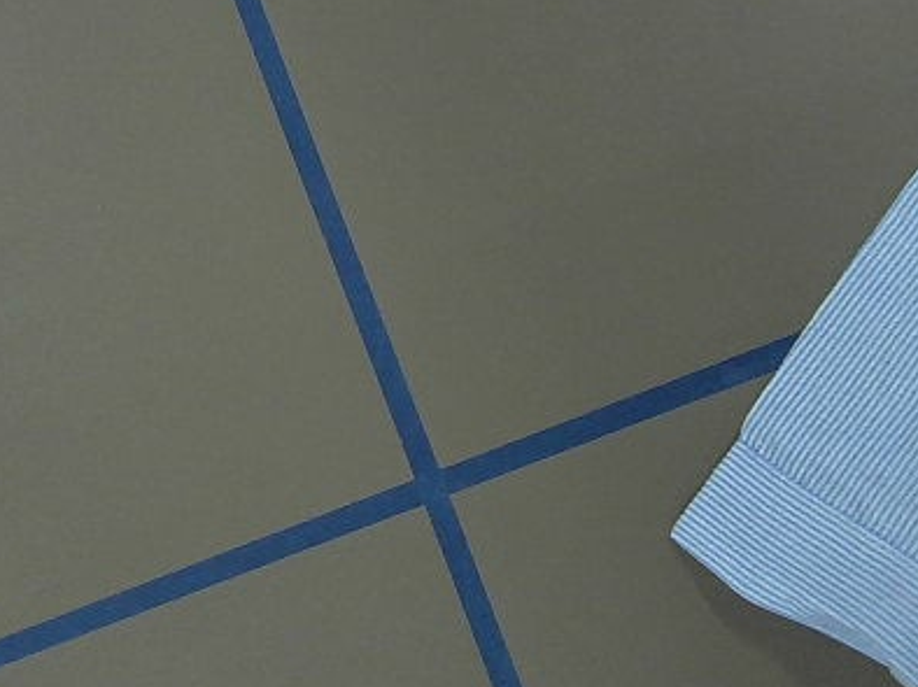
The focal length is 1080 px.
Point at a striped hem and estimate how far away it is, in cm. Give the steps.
Position in the image: (802, 562)
Edge pixels: (820, 630), (882, 540)
Apparent size = √((882 - 820)² + (630 - 540)²) = 109 px
True size ≈ 3.8 cm
Distance = focal length · true size / apparent size = 1080 · 3.8 / 109 = 37.7 cm
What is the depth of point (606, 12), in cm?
42.5
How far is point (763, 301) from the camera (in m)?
0.403
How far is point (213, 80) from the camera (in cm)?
44.1
